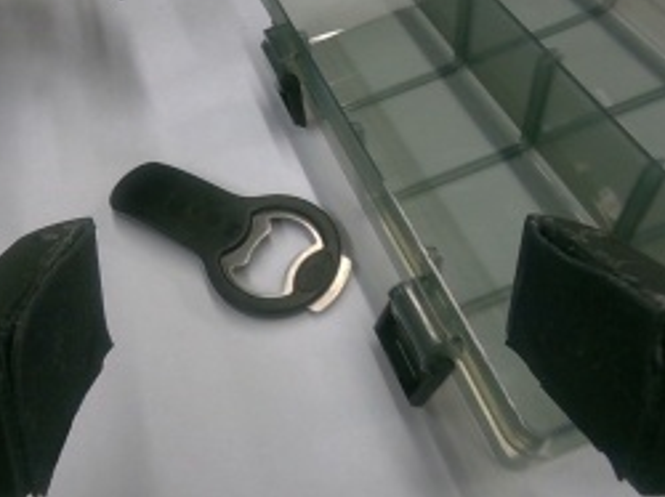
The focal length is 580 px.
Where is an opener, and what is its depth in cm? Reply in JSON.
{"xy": [216, 221], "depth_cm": 20.3}
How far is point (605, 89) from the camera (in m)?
0.210
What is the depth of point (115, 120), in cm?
25.8
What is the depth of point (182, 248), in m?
0.213
